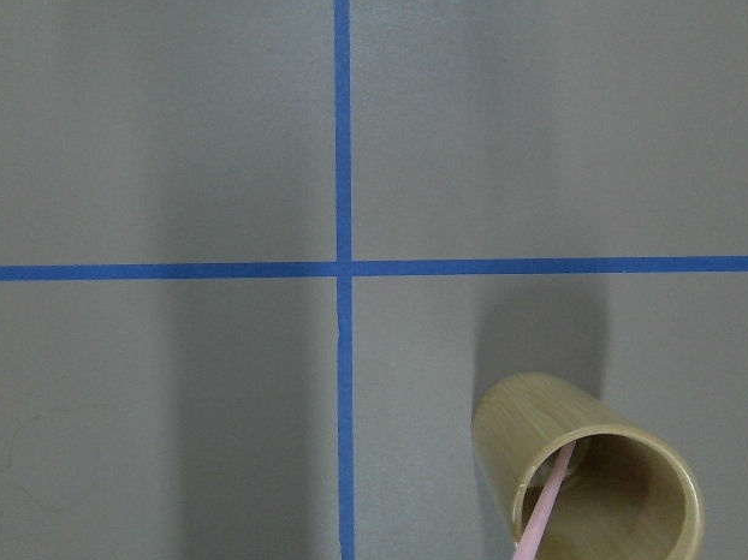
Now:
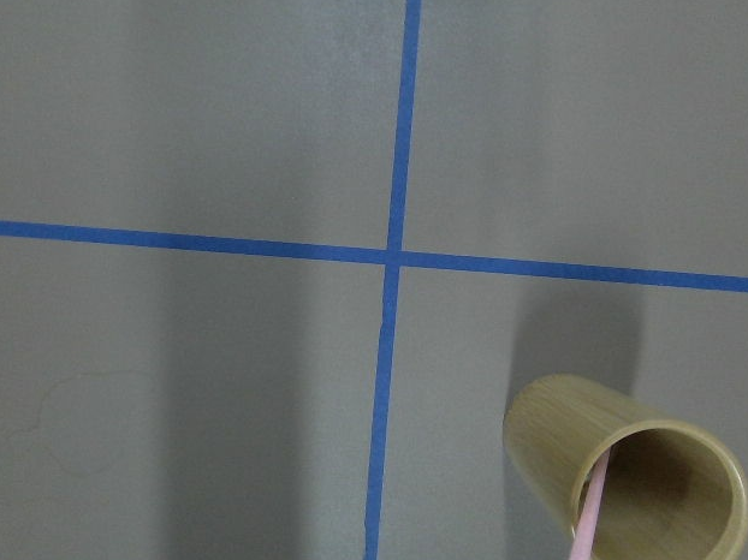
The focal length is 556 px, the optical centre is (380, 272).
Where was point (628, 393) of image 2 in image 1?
[593, 389]
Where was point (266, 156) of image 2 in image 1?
[207, 178]
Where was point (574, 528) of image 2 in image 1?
[517, 544]
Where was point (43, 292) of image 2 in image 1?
[3, 333]
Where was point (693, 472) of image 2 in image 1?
[651, 473]
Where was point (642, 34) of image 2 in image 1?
[583, 12]
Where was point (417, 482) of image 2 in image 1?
[389, 494]
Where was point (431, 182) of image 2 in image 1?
[375, 187]
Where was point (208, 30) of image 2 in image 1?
[138, 56]
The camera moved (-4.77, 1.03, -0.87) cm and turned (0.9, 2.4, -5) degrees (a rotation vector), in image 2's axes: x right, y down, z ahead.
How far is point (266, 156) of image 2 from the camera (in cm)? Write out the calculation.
Same point in image 1: (207, 178)
Lens distortion: small
Without the rotation = (207, 178) rotated by (-0.9, -2.4, 5) degrees = (190, 170)
Parallax in x = 190 − 266 = -76 px
Pixels from centre = 190 − 380 = -190 px
Depth = (focal length × move right − pixels from centre × move ahead) / parallax = (556 × (-4.77) − (-190) × (-0.87)) / (-76) = (-2652.12 − 165.3) / (-76) = -2817.42 / (-76) = 37.1 cm
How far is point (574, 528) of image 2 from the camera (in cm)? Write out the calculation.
Same point in image 1: (517, 544)
Lens distortion: small
Without the rotation = (517, 544) rotated by (-0.9, -2.4, 5) degrees = (469, 562)
Parallax in x = 469 − 574 = -105 px
Pixels from centre = 469 − 380 = 89 px
Depth = (focal length × move right − pixels from centre × move ahead) / parallax = (556 × (-4.77) − 89 × (-0.87)) / (-105) = (-2652.12 − (-77.43)) / (-105) = -2574.69 / (-105) = 24.5 cm
